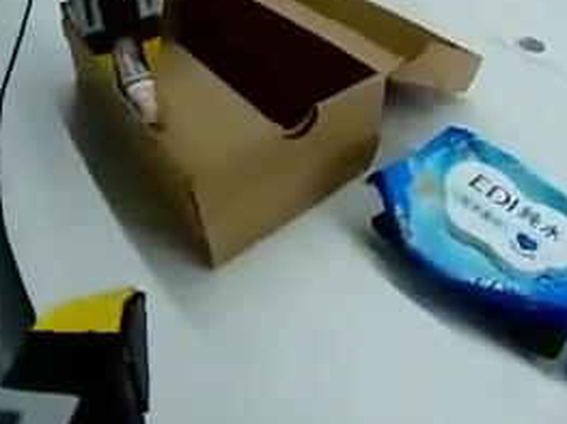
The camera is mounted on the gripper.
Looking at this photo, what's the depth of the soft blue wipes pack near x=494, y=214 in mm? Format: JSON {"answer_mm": 273}
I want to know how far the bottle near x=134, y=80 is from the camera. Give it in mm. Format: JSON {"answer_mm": 384}
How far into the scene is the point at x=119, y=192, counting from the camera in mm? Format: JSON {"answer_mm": 347}
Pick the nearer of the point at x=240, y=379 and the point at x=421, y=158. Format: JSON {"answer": "point at x=240, y=379"}
